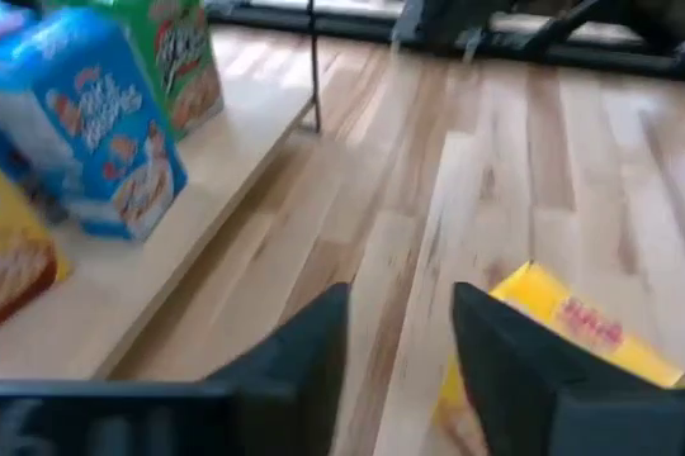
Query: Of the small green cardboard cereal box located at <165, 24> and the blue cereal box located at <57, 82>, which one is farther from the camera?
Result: The small green cardboard cereal box lies farther out.
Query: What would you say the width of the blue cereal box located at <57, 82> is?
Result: Around 8.7 centimeters across.
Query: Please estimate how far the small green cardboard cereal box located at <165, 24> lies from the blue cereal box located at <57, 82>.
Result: I'd say 13.1 centimeters.
